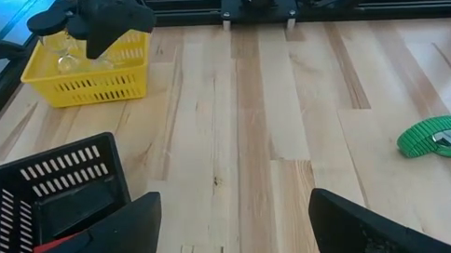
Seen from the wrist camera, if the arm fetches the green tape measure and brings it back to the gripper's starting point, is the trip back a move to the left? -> yes
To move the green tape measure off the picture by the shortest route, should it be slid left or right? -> right
